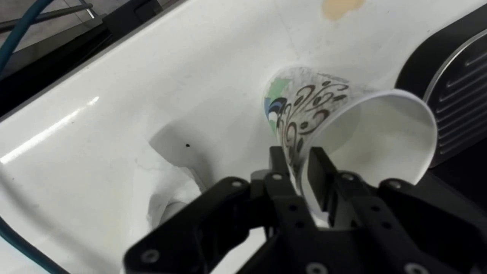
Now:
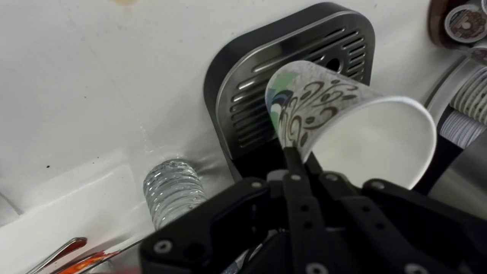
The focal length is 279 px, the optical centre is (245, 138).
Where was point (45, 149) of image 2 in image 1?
[255, 165]
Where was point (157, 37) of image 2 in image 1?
[358, 46]
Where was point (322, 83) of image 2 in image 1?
moved
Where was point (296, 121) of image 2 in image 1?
moved
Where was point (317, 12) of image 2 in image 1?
out of view
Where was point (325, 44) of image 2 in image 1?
out of view
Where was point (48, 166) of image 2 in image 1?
hidden
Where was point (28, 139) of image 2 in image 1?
[245, 156]
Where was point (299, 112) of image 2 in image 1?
moved
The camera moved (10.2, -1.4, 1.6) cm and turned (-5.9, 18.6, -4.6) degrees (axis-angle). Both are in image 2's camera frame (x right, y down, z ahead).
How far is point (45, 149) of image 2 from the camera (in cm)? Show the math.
Same point in image 1: (255, 165)
Lens distortion: small
Corrected for the turn = (255, 165) rotated by (5.9, -18.6, 4.6) degrees = (161, 133)
Shift in x = 161 - 45 = 116 px
Pixels from centre = 161 - 245 = -84 px
Depth = (focal length * move right - pixels from centre * move ahead) / shift = (279 * 10.2 - (-84) * 1.6) / 116 = (2845.8 - (-134.4)) / 116 = 2980.2 / 116 = 25.7 cm
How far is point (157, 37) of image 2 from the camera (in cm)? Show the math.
Same point in image 1: (358, 46)
Lens distortion: small
Corrected for the turn = (358, 46) rotated by (5.9, -18.6, 4.6) degrees = (272, 27)
Shift in x = 272 - 157 = 115 px
Pixels from centre = 272 - 245 = 27 px
Depth = (focal length * move right - pixels from centre * move ahead) / shift = (279 * 10.2 - 27 * 1.6) / 115 = (2845.8 - 43.2) / 115 = 2802.6 / 115 = 24.4 cm
